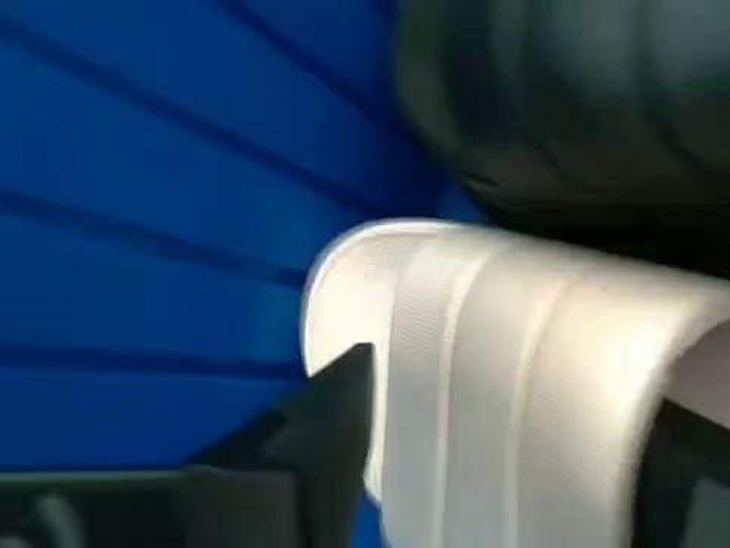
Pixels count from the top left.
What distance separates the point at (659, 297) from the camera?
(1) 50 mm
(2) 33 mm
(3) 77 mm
3
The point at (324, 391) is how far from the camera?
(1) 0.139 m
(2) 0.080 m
2
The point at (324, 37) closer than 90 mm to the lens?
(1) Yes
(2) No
2
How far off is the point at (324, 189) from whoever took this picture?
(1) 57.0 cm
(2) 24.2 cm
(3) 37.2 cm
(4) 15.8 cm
4
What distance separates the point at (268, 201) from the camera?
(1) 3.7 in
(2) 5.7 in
2
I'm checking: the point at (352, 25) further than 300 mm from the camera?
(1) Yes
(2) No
2
